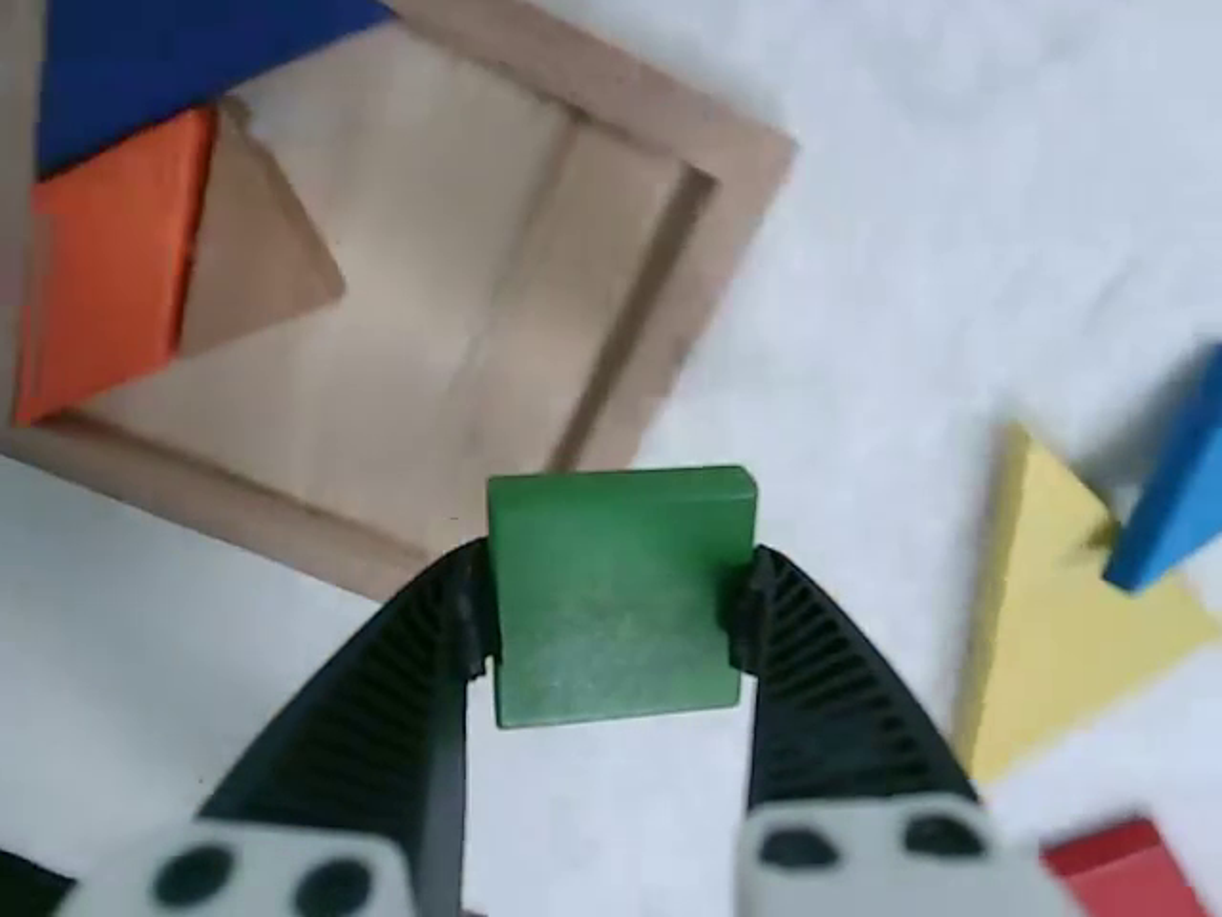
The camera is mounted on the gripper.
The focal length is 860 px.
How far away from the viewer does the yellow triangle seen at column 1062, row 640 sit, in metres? 0.185 metres
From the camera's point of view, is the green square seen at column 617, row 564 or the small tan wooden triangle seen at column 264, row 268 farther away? The small tan wooden triangle
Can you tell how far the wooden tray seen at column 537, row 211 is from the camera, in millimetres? 149 millimetres
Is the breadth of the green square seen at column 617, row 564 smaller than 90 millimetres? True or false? True
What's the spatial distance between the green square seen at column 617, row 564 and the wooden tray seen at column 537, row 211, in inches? 2.6 inches
